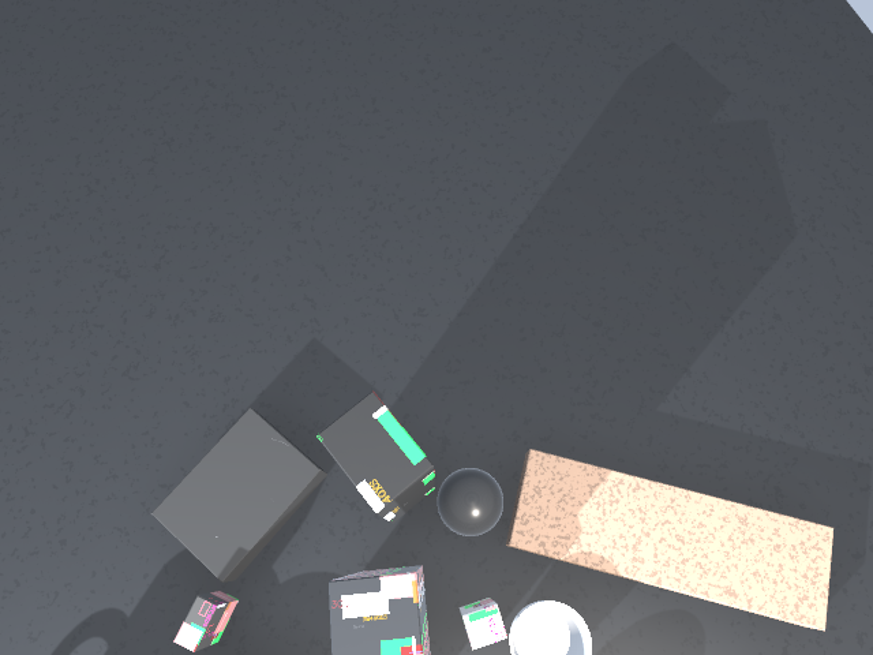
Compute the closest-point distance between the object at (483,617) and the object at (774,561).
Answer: around 0.040 meters
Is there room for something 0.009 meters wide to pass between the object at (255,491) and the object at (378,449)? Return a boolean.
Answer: true
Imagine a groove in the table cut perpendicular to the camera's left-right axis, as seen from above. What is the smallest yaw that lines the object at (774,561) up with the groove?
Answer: around 75°
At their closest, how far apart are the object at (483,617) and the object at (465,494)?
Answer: around 0.046 meters
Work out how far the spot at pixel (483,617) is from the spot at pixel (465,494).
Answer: around 0.084 meters
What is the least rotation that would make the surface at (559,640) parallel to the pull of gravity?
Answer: around 90°
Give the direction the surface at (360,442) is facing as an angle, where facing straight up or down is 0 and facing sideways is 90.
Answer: around 0°
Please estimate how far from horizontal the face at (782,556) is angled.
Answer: around 0°
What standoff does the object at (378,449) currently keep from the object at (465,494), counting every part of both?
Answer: around 0.004 meters
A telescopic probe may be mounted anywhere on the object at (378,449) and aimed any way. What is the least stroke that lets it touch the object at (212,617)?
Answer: around 0.125 meters
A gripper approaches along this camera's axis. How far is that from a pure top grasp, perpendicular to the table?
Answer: around 18°
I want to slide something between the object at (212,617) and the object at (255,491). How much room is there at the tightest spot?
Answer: around 0.011 meters
